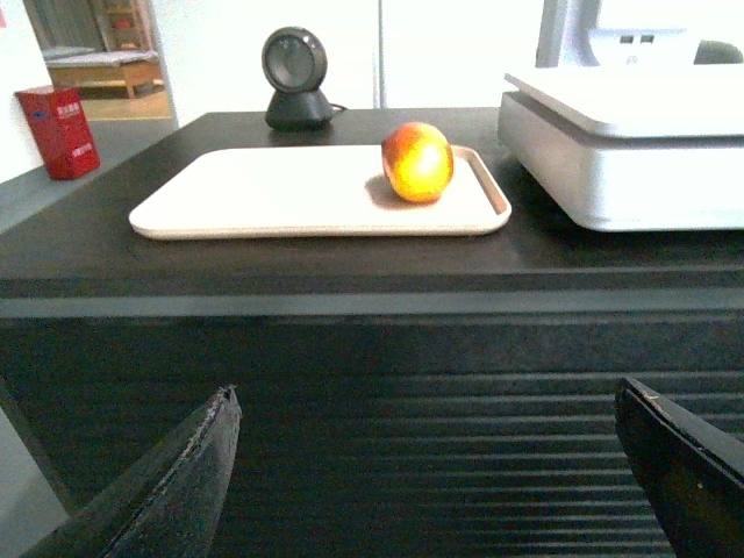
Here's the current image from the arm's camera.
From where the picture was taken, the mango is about 15 in away.
